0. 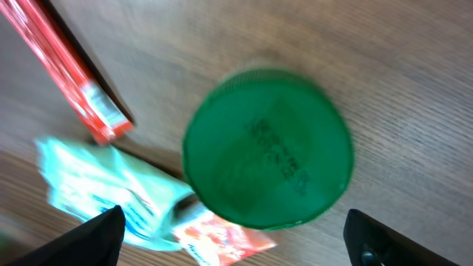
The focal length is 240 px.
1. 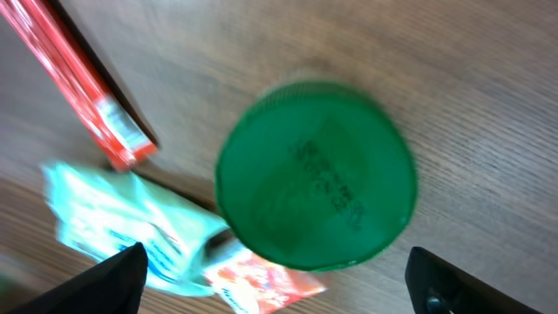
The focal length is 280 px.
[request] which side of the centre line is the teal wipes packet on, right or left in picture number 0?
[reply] left
